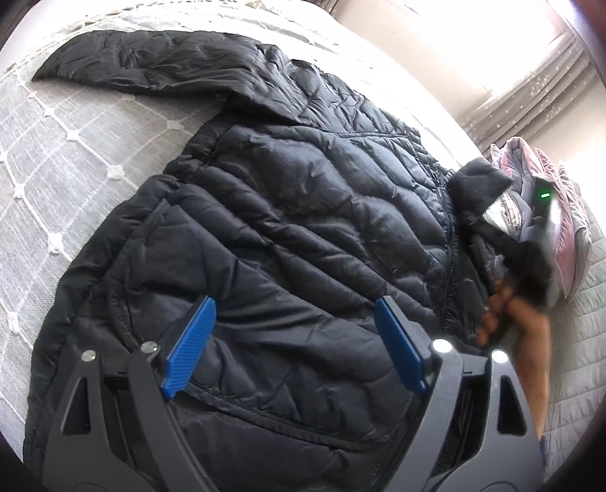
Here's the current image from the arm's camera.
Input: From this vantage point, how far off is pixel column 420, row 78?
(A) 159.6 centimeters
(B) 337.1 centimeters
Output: A
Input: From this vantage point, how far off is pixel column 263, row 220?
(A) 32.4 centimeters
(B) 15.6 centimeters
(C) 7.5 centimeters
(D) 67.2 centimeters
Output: B
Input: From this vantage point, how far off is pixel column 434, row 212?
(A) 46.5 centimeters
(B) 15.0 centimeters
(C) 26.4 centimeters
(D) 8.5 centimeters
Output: C
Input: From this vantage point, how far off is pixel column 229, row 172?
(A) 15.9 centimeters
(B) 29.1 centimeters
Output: A
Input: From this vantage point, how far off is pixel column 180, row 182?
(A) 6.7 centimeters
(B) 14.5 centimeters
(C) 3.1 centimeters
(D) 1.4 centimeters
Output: B
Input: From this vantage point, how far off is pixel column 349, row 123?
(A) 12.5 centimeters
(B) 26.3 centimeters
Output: B
